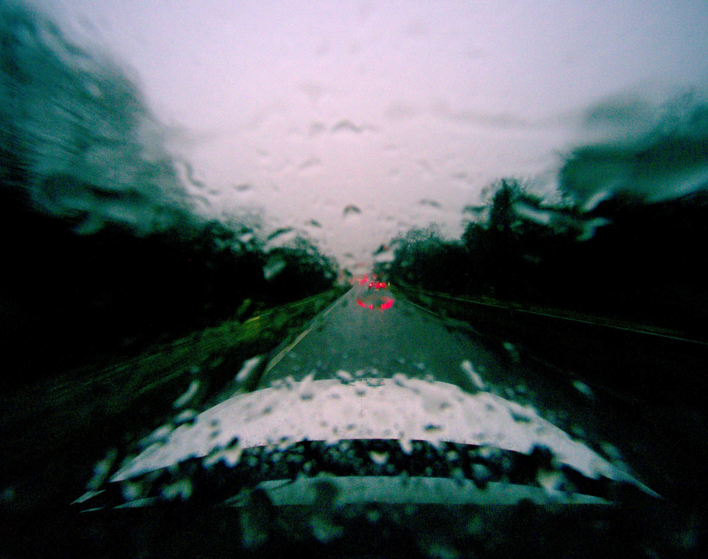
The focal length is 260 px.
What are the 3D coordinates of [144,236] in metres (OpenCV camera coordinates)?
(-10.12, -1.92, 12.51)

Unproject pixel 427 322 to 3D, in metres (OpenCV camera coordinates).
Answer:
(2.43, 1.57, 9.44)

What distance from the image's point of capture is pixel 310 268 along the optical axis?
4053 centimetres

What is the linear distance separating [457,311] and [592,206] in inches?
1203

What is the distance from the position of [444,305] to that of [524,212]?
967cm

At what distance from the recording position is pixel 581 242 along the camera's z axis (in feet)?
54.0

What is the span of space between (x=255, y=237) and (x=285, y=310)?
34.0ft

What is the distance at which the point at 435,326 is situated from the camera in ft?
28.2

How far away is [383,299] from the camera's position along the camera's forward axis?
95.8ft

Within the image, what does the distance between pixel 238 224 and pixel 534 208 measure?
2178cm

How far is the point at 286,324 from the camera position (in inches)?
376

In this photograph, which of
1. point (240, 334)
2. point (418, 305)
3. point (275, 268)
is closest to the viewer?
point (240, 334)

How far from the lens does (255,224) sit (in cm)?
2169

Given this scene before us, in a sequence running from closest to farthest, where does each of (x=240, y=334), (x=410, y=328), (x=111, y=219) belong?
(x=240, y=334), (x=410, y=328), (x=111, y=219)

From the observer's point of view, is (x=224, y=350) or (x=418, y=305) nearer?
(x=224, y=350)

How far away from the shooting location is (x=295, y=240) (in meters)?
37.1

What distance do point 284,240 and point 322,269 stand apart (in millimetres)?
21118

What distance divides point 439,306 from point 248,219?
15.1m

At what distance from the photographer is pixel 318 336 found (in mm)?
7080

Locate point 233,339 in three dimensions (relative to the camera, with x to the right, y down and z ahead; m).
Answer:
(-3.01, 1.47, 6.38)

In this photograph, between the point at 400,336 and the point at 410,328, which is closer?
the point at 400,336

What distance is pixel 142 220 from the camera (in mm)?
12885

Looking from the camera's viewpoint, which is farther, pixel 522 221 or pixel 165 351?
pixel 522 221
